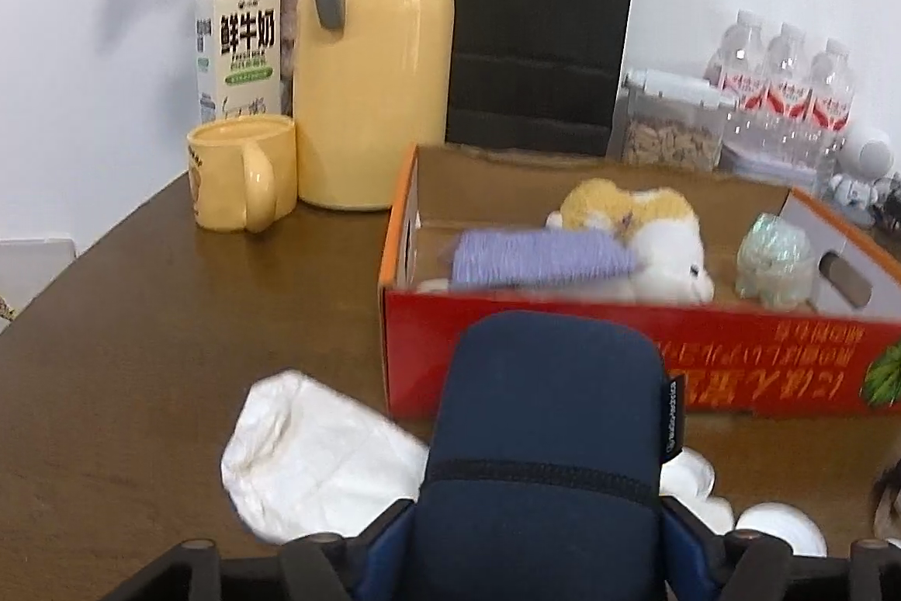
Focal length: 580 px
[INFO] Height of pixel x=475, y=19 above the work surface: 16.0 cm
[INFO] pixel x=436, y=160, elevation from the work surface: 6.0 cm
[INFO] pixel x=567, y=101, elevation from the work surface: 8.3 cm
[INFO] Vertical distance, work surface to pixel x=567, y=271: 5.2 cm
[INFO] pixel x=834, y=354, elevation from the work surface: 4.7 cm
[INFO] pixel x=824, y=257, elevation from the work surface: 3.9 cm
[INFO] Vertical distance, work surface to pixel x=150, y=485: 0.0 cm
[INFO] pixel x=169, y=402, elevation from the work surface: 0.0 cm
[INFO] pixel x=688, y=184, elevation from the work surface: 5.8 cm
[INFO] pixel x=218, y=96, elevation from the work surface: 9.1 cm
